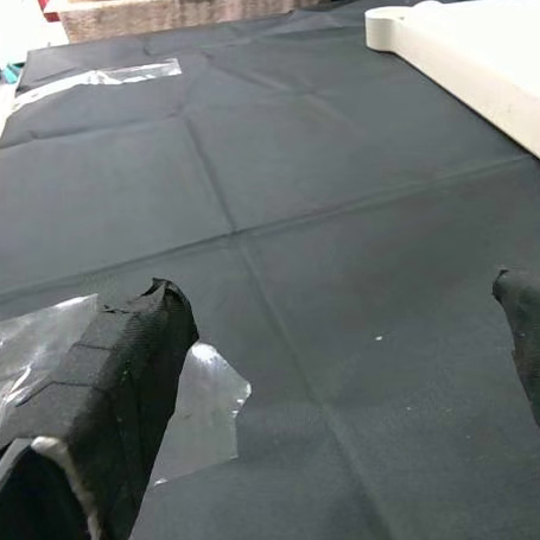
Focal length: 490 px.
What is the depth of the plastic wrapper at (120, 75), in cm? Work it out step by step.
Actual size ≈ 17.3 cm
Edges: (15, 98), (178, 63)
Size in pixels = √((178 - 15)² + (98 - 63)²) = 167 px
Depth = focal length · actual size / size in pixels = 490 · 17.3 / 167 = 50.8 cm
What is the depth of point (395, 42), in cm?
53.8
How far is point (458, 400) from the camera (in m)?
0.185
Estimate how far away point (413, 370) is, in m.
0.198
